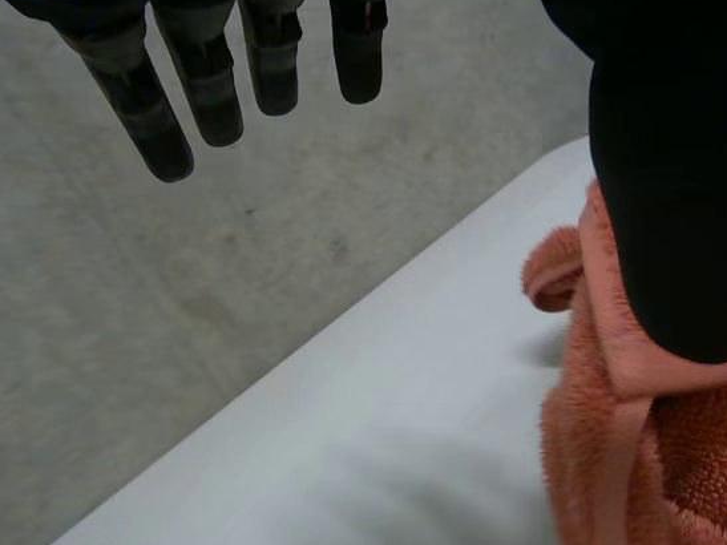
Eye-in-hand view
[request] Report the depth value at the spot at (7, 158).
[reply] 51 centimeters
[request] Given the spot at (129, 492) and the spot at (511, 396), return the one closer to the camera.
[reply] the spot at (511, 396)
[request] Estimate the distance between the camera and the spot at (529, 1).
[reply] 89 centimeters
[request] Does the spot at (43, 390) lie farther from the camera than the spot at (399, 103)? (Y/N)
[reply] N
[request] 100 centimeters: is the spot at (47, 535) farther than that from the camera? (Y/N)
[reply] N
